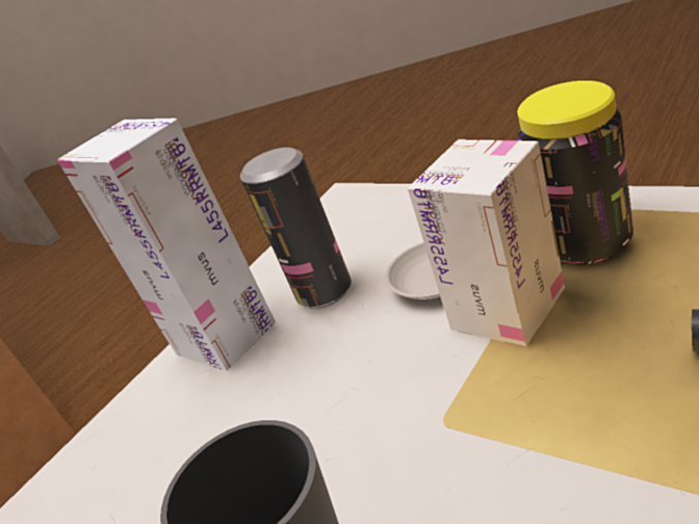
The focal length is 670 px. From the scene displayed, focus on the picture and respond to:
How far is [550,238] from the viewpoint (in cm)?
47.2

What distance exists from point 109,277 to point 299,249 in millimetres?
2425

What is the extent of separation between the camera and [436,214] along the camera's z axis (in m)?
0.440

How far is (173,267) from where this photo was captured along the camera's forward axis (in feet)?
1.650

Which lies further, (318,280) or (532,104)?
(318,280)

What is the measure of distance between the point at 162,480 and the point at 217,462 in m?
0.158

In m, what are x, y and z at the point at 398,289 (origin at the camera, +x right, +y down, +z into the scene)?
(0.041, 0.023, 0.553)

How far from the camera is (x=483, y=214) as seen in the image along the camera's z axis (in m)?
0.414

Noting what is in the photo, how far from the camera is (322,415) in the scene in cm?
47.6

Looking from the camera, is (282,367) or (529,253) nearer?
(529,253)

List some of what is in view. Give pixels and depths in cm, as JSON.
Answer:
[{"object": "jar", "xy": [581, 167], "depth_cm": 46.7}, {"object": "box", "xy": [490, 238], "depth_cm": 42.2}, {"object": "can", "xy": [296, 227], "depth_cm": 54.0}]

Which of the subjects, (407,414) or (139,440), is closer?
(407,414)

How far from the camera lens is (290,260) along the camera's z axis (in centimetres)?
55.8

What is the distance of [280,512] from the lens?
361 mm

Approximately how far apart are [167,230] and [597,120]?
1.032 feet

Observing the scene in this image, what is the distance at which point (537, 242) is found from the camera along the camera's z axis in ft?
1.497

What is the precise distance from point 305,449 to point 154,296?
27.0 centimetres

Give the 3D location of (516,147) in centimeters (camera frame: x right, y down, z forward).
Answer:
(11.1, -7.6, 44.0)
